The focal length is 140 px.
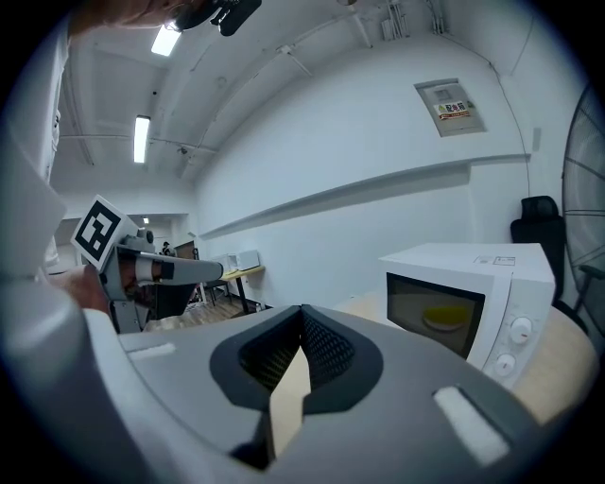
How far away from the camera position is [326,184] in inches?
47.19

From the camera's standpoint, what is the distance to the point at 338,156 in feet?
3.641

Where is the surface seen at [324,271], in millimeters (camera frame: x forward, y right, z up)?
(1450, 218, -362)

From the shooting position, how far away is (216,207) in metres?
2.442

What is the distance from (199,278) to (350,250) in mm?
1264

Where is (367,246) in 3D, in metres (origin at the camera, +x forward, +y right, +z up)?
(1.192, 0.557, -0.082)

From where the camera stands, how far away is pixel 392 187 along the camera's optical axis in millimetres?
1026

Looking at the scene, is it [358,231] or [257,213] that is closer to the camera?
[358,231]

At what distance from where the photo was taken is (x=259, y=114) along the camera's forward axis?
1625mm

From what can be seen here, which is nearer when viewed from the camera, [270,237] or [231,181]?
[270,237]

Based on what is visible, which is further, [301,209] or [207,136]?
[207,136]

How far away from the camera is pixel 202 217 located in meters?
2.943

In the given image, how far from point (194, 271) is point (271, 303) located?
2.110 meters

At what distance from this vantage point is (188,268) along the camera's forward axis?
0.143 meters

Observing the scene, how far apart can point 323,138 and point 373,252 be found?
3.711ft

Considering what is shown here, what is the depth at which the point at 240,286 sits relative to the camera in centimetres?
188.9

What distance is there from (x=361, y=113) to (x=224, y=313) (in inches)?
121.44
